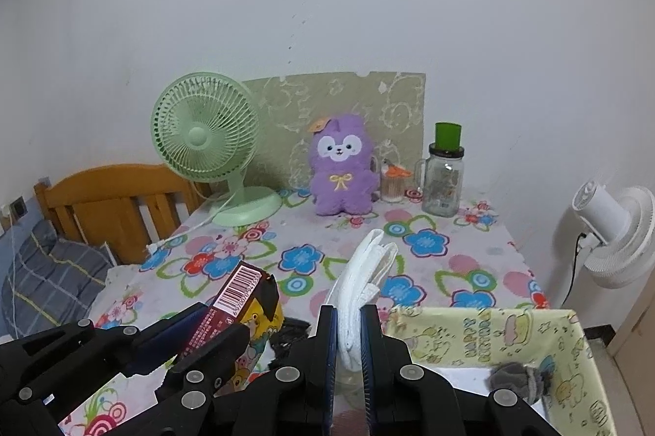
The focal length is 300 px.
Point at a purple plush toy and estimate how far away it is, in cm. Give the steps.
Pixel: (344, 173)
Endpoints: (310, 166), (370, 163)
Size in pixels = √((370 - 310)² + (166 - 163)²) = 60 px
Physical size ≈ 12.3 cm
Depth = focal length × physical size / size in pixels = 300 × 12.3 / 60 = 61.5 cm
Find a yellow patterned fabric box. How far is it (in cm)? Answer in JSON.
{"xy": [589, 373], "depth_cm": 17.8}
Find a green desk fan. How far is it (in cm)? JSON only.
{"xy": [205, 139], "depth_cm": 46.0}
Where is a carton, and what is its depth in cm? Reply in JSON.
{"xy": [239, 300], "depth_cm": 14.7}
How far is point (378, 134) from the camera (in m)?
0.66
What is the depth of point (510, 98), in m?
0.57
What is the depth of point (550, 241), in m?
0.76
